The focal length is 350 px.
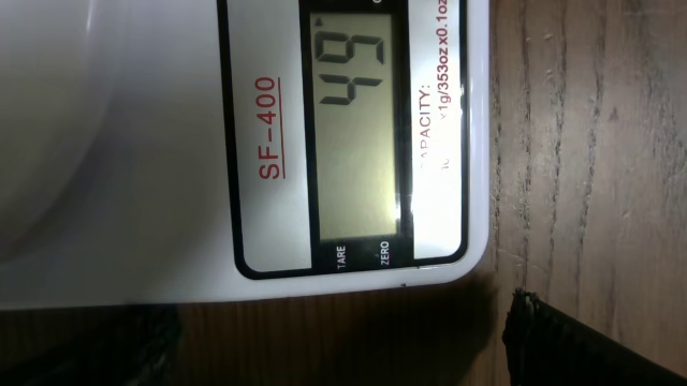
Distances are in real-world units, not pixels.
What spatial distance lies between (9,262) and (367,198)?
0.275ft

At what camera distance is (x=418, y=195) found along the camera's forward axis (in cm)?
8.9

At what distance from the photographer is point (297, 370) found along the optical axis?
107 mm

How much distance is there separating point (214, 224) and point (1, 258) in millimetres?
47

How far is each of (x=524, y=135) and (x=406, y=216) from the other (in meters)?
0.046

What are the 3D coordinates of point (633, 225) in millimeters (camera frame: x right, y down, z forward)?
(89, 10, 106)

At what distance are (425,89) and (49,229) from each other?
94 mm

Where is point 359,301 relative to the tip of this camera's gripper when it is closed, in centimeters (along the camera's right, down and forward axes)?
(0.5, -0.1, 1.0)

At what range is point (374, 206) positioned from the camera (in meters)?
0.087

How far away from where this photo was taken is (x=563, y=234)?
0.106m

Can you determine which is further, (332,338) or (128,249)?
(332,338)

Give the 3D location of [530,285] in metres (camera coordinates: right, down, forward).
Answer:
(0.057, 0.028, 0.107)

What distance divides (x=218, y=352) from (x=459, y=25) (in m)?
0.115

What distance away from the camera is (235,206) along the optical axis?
8.2 cm

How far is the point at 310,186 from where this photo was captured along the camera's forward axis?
0.085m

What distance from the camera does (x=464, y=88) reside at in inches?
3.48

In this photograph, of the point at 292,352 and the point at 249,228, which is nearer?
the point at 249,228

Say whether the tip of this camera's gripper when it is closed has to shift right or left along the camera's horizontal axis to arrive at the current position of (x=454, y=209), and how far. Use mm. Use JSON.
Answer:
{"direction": "right", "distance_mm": 29}

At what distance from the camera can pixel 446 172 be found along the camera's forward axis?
89mm

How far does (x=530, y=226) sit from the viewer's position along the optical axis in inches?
4.15

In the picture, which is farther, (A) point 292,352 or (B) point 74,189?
(A) point 292,352

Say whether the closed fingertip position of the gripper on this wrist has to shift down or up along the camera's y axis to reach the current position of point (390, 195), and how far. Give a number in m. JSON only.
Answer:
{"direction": "up", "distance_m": 0.033}

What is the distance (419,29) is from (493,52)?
2.9cm

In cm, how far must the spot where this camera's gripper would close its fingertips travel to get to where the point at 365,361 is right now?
2.3

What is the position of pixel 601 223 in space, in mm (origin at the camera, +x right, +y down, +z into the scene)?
(79, 9, 106)
